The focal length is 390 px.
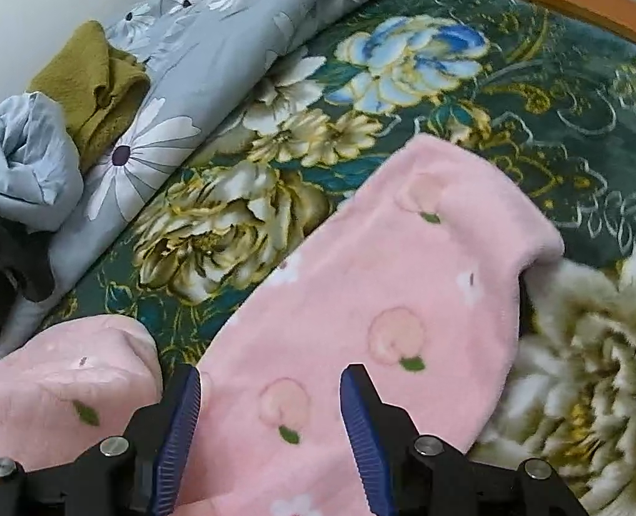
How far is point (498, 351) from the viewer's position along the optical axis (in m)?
0.207

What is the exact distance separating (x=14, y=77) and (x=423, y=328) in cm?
186.2

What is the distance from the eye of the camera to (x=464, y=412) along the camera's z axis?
200 millimetres

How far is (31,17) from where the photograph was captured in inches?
40.77

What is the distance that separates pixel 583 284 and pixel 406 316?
0.130 metres

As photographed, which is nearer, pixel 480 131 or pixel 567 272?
pixel 567 272

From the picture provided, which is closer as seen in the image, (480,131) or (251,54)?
(480,131)

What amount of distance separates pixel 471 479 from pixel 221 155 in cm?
42.5

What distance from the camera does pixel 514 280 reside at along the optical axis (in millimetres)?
212

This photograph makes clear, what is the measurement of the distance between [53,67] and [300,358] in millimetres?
557

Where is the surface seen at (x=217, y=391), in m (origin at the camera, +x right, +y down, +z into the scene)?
(-0.074, 0.101, 0.270)

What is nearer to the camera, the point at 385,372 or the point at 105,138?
the point at 385,372

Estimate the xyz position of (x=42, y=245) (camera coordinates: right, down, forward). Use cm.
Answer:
(-35.9, -2.0, 40.9)

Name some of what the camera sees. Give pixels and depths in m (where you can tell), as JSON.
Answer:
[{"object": "green floral bedspread", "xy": [581, 109]}, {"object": "olive cloth", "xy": [94, 90], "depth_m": 0.431}, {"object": "light blue flowered quilt", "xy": [244, 15], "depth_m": 0.447}, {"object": "pink fleece garment", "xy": [369, 297], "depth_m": 0.264}, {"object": "blue garment", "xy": [19, 164], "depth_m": 0.368}]

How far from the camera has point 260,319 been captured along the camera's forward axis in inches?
11.40

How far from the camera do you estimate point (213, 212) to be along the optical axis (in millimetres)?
387

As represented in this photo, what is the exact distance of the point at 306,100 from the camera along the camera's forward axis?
41.7cm

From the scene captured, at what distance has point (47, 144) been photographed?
1.238ft
